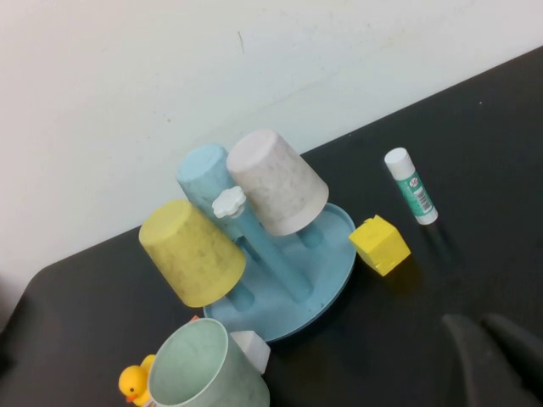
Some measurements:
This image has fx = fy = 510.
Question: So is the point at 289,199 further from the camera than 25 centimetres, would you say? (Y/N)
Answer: Y

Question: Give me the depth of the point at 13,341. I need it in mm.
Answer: 649 millimetres

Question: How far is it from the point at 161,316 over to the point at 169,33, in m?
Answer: 0.285 metres

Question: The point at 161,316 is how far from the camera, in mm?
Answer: 523 millimetres

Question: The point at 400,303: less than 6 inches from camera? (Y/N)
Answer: N

